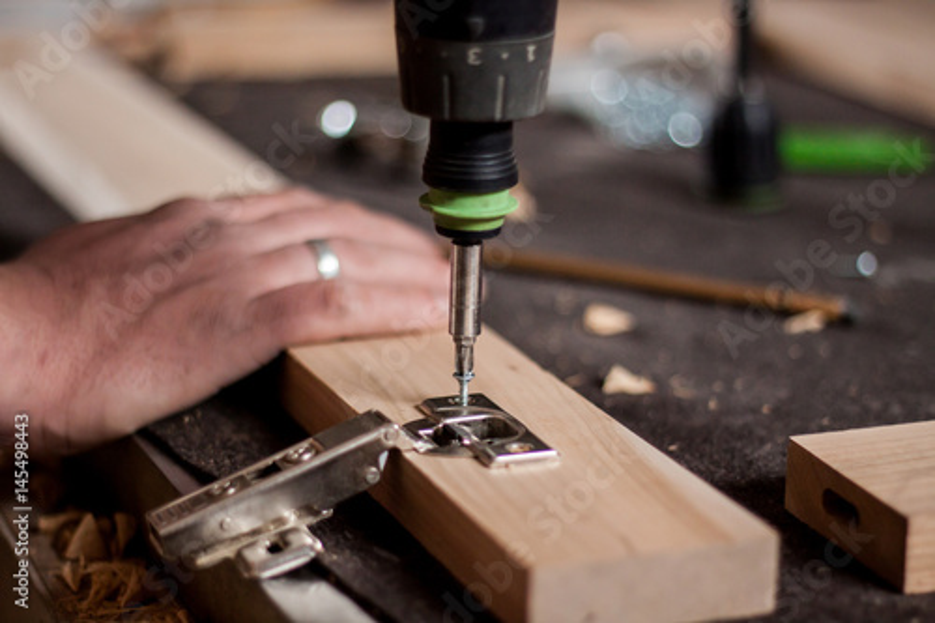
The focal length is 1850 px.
the green rubber ring on drill located at (468, 210) tip-to-tip length - 30 millimetres
the wooden plank located at (546, 513) - width - 70 millimetres
measured distance the wooden plank located at (546, 513) to the green rubber ring on drill located at (468, 210) - 99 millimetres
shallower of the wooden plank located at (546, 513) and the blurred background tool located at (676, 285) - the wooden plank
